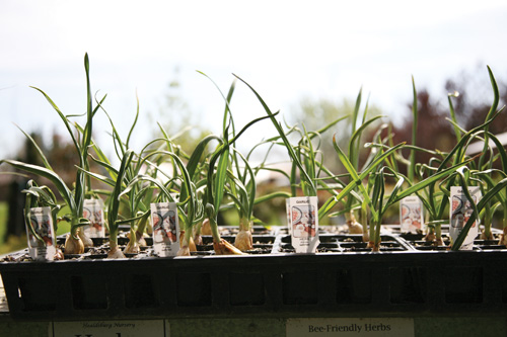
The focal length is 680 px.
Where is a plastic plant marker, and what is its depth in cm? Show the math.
Location: (304, 224)
Opposite edges: (302, 196), (306, 252)
Size in the image = sqrt((306 - 302)**2 + (252 - 196)**2) = 56 px
True size ~ 6.0 cm
Depth = focal length * true size / size in the image = 680 * 6.0 / 56 = 72.9 cm
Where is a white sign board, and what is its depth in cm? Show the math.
Location: (350, 327)
Opposite edges: (286, 327), (413, 327)
Size in the image = 413 - 286 = 127 px
True size ~ 13.5 cm
Depth = focal length * true size / size in the image = 680 * 13.5 / 127 = 72.3 cm
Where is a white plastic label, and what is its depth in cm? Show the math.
Location: (463, 215)
Opposite edges: (460, 187), (463, 249)
Size in the image = sqrt((463 - 460)**2 + (249 - 187)**2) = 62 px
True size ~ 6.6 cm
Depth = focal length * true size / size in the image = 680 * 6.6 / 62 = 72.4 cm
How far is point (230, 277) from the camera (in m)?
0.718
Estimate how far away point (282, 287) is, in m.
0.713
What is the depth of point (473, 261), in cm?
69.7
